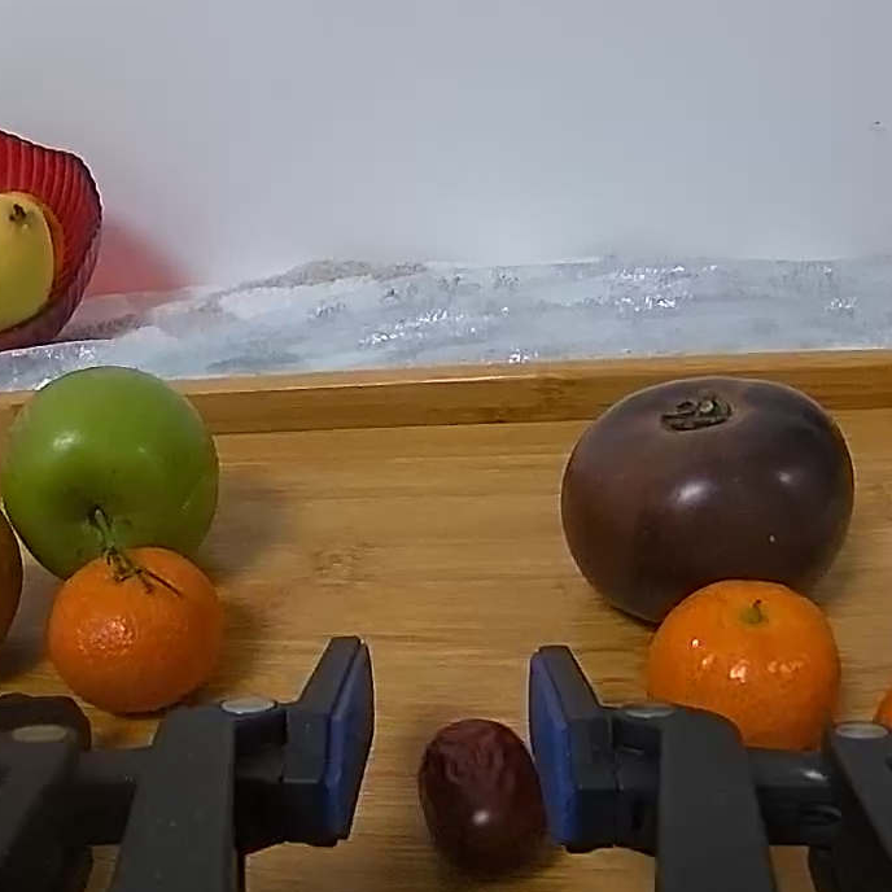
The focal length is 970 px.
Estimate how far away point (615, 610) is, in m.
0.223
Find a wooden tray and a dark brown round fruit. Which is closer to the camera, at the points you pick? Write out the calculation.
Wooden tray: at (389, 506), depth: about 27.8 cm
Dark brown round fruit: at (691, 482), depth: about 19.5 cm
Compare the depths: 19.5 < 27.8
Closer to the camera: dark brown round fruit
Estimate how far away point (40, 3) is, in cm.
57.4
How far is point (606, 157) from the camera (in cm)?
58.6
